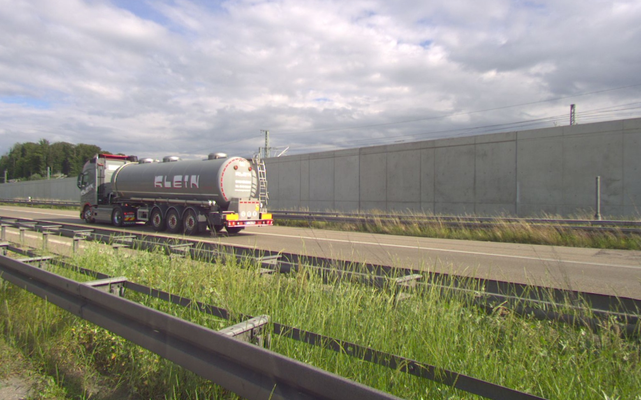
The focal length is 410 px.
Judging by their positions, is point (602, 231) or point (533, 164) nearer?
point (602, 231)

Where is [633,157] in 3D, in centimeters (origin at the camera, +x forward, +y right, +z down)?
(1963, 1433, -190)

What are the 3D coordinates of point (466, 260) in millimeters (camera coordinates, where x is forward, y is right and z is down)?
(10543, 3629, 1483)

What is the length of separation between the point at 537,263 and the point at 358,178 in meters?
18.8

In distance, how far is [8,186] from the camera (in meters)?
69.7

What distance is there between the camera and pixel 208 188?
16.1m

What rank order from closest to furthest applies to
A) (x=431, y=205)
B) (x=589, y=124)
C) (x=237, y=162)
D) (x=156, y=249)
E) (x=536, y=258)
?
(x=156, y=249) → (x=536, y=258) → (x=237, y=162) → (x=589, y=124) → (x=431, y=205)

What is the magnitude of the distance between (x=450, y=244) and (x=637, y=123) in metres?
11.7

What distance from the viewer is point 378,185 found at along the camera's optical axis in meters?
27.9

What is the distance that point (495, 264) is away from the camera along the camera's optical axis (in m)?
10.1

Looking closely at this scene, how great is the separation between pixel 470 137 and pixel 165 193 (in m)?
17.1

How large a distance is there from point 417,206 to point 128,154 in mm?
17349

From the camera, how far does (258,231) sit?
17.0 m

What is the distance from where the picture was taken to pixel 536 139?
22.1m

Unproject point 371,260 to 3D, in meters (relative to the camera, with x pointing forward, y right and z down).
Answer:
(10.46, 1.27, 1.47)

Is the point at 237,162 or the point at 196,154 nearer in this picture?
the point at 237,162

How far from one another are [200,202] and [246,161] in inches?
108

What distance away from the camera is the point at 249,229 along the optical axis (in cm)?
1743

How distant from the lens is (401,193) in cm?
2684

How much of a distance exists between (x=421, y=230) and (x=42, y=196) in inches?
2559

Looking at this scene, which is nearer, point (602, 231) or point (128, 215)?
point (602, 231)

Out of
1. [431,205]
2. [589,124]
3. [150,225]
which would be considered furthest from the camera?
[431,205]

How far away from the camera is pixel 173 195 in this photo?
17.9m
